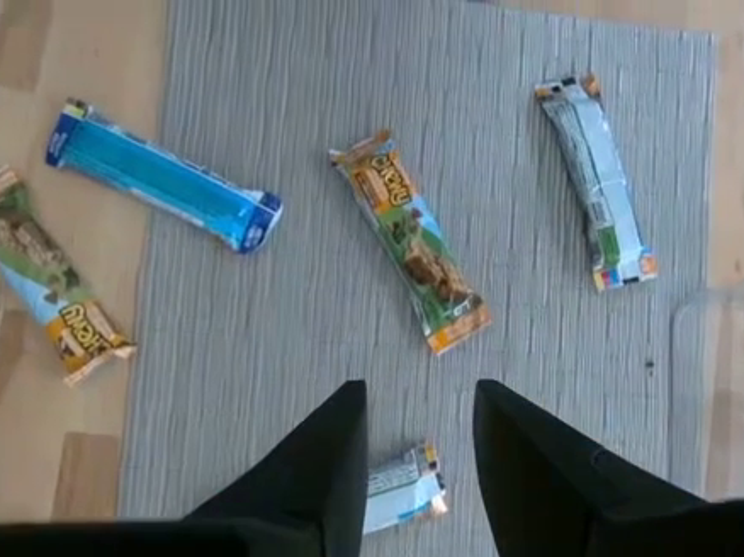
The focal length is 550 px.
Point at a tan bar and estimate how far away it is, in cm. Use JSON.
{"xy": [411, 243], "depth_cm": 32.7}
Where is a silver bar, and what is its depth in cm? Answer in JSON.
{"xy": [400, 486], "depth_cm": 32.2}
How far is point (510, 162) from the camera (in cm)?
35.6
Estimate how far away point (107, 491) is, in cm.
31.1
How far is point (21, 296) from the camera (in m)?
0.300
